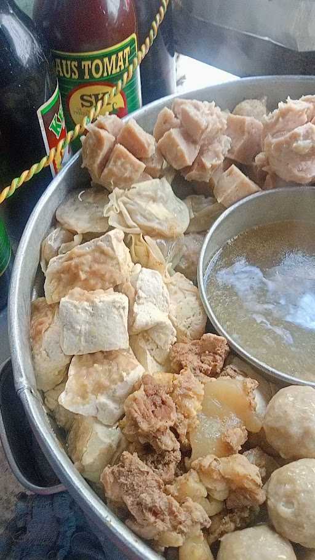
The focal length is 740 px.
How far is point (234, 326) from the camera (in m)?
0.48
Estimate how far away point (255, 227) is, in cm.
53.9
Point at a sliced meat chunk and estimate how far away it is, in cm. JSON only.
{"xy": [96, 151], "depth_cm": 48.3}
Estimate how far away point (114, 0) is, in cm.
48.9
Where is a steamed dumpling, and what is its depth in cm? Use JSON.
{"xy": [147, 210], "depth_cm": 48.3}
